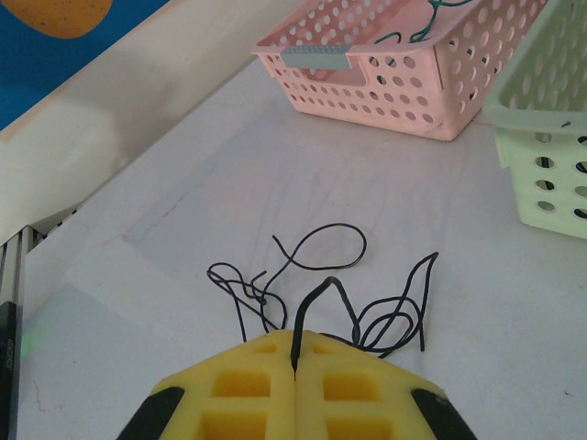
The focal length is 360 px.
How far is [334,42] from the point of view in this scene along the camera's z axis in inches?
15.78

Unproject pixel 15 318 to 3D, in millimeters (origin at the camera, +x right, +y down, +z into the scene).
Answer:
(-315, 112, 406)

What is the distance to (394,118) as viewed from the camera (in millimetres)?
280

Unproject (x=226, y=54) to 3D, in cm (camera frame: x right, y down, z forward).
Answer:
(-12.1, -30.6, 66.3)

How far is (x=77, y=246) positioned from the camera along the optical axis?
45.1 centimetres

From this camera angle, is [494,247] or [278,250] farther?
[278,250]

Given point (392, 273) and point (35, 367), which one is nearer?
point (392, 273)

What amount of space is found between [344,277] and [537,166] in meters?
0.121

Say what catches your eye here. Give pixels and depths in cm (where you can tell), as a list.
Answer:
- greenish wire (434, 16)
- pink basket (385, 87): 25.6 cm

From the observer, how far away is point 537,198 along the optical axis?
0.564ft

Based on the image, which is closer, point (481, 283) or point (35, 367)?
point (481, 283)

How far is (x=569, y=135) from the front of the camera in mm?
131

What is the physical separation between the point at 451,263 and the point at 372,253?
0.159ft

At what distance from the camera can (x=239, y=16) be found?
2.134 feet

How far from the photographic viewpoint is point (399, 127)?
0.287 metres

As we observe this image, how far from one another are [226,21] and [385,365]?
2.296 ft

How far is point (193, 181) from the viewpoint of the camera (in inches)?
16.26

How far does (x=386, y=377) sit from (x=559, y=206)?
5.95 inches
